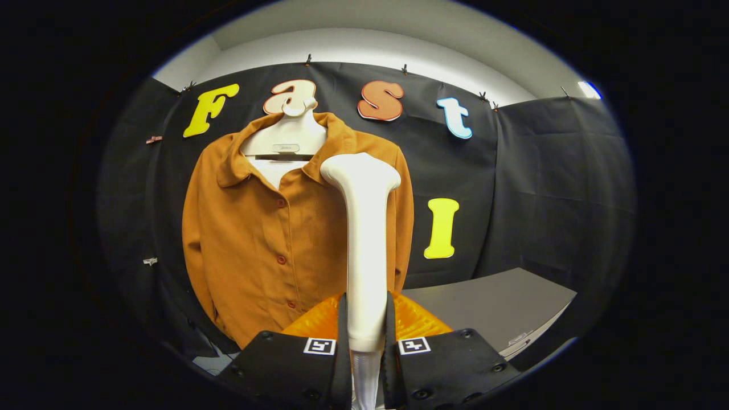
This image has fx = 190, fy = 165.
Comparing how far pixel (252, 143) and pixel (433, 80) are from the camera, the farther is pixel (433, 80).
Relative to the camera, pixel (290, 269) sits at a depth of 25.2 cm.
Relative to the camera, pixel (437, 128) sits at a depth of 75.6 cm.
